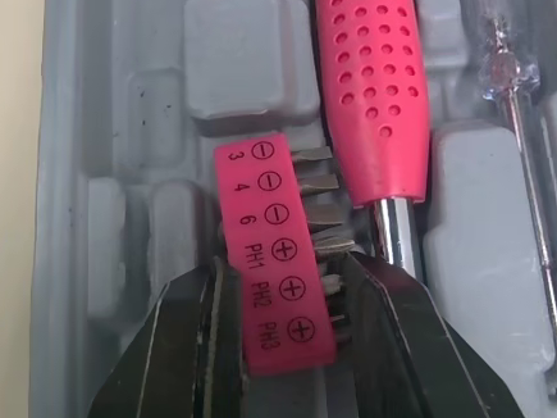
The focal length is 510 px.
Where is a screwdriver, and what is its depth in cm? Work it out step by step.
Position in the image: (374, 85)
Opposite edges: (323, 97), (425, 88)
Apparent size = sqrt((425 - 323)**2 + (97 - 88)**2) = 102 px
Actual size ~ 2.1 cm
Depth = focal length * actual size / apparent size = 510 * 2.1 / 102 = 10.5 cm
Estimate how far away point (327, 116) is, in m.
0.109
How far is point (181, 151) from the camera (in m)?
0.121
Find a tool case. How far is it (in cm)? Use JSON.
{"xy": [129, 136], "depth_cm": 12.2}
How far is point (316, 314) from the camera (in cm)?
9.2
